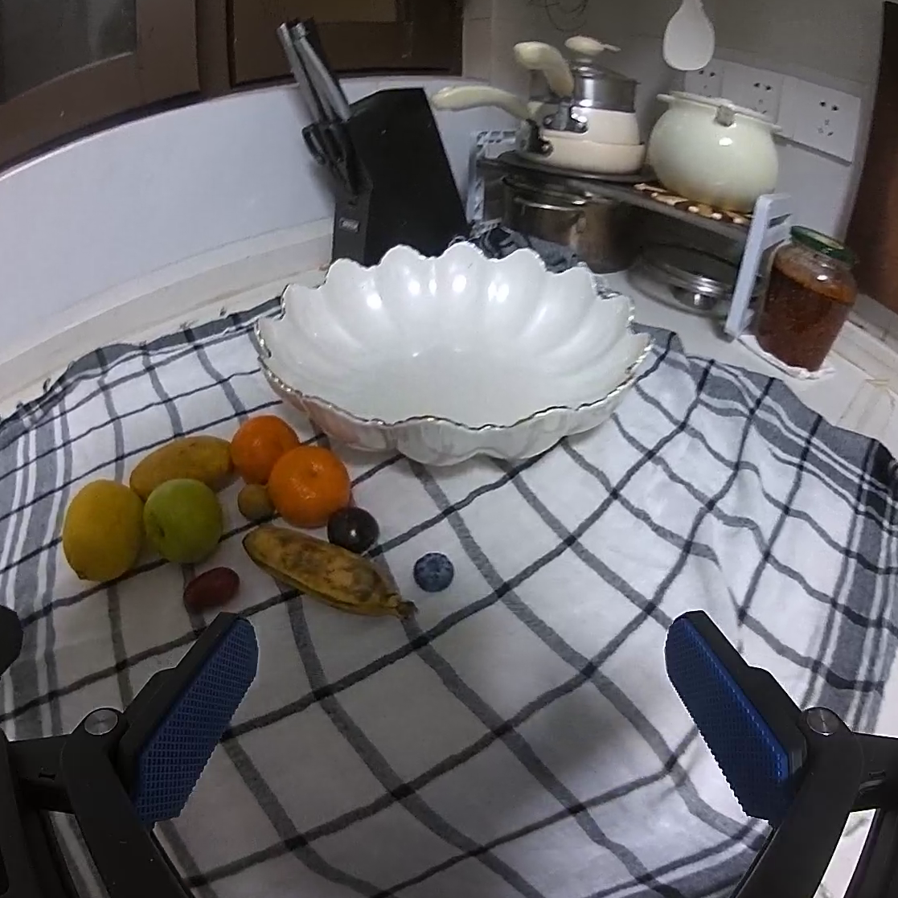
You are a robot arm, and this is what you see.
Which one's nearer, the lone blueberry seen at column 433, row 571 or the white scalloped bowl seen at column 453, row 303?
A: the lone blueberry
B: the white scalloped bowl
A
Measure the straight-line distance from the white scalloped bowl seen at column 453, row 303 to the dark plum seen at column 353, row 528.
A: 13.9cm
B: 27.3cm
B
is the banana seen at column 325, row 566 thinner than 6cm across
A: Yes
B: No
A
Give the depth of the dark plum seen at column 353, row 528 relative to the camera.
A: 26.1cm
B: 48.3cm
A
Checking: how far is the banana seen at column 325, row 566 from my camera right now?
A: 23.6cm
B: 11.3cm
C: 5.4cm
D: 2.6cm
A
